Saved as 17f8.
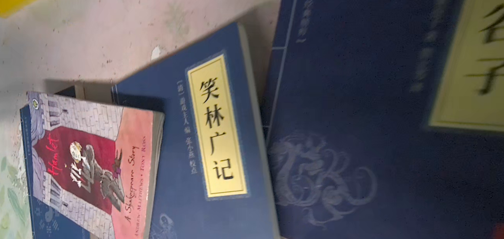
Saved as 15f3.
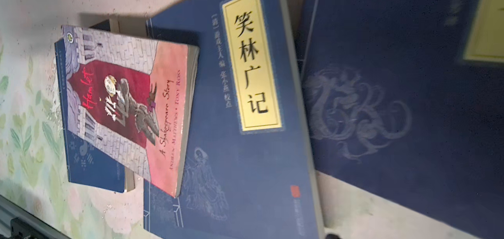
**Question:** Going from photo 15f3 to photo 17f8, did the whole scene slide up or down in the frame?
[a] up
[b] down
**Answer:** [b] down

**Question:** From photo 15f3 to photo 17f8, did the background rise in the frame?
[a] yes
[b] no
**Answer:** [b] no

